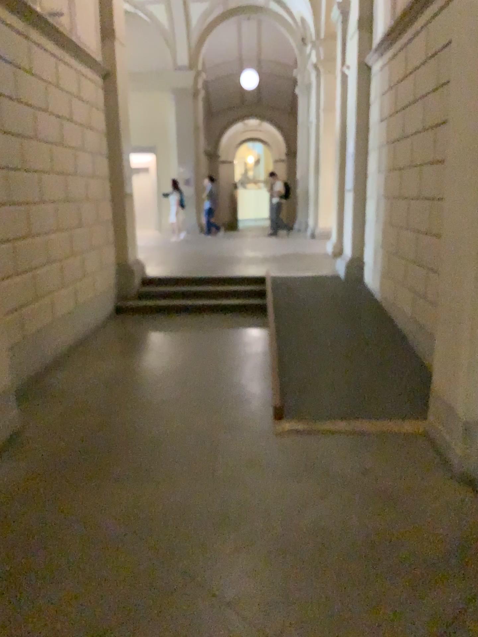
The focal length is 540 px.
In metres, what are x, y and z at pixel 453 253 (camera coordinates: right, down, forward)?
(1.19, -0.32, 2.97)

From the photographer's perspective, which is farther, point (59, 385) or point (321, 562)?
point (59, 385)

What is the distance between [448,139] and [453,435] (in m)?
1.66

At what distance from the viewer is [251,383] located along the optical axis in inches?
174

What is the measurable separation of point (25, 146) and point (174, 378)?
2293mm

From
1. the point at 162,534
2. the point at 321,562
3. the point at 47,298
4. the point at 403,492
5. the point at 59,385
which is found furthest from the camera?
the point at 47,298

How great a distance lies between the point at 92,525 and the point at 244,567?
0.78 metres

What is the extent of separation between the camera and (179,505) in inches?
106

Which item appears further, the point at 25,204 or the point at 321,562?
the point at 25,204

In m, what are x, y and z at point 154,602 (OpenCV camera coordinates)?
(-0.32, 1.10, 2.05)

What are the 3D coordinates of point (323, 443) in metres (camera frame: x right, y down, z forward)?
(0.53, 0.82, 3.35)

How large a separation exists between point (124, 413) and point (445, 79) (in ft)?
9.70

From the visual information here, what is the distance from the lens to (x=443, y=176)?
10.2 ft

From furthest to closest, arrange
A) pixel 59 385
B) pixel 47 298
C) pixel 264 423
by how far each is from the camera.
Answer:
pixel 47 298
pixel 59 385
pixel 264 423

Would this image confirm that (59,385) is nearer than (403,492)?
No

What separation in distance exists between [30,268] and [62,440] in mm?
1748

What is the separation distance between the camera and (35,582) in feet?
7.11

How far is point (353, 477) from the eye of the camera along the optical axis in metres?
2.93

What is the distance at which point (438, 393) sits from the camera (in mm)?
3227

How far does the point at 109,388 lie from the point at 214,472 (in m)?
1.64

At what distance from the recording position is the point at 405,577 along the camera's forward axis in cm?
216

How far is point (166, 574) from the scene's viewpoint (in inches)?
86.3

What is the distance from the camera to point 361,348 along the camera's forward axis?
16.0 ft
